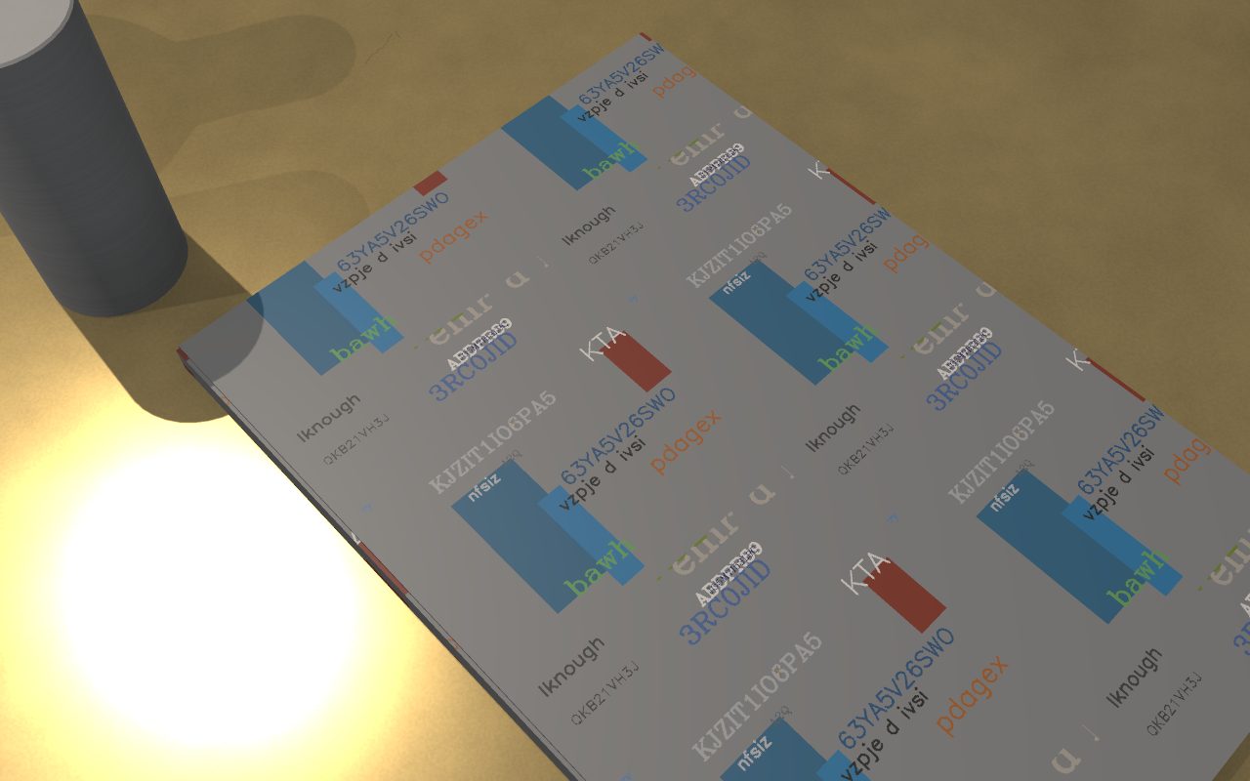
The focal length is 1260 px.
the spot at pixel 771,760 or the spot at pixel 421,138 farther away: the spot at pixel 421,138
the spot at pixel 467,85 or the spot at pixel 162,645 farther away: the spot at pixel 467,85
the spot at pixel 1247,138 or the spot at pixel 644,352 farther away: the spot at pixel 1247,138
range to the spot at pixel 1189,8: 402 mm
the spot at pixel 1247,138 / the spot at pixel 467,85 distance: 232 mm
Distance (the spot at pixel 771,760, the spot at pixel 644,352): 106 mm
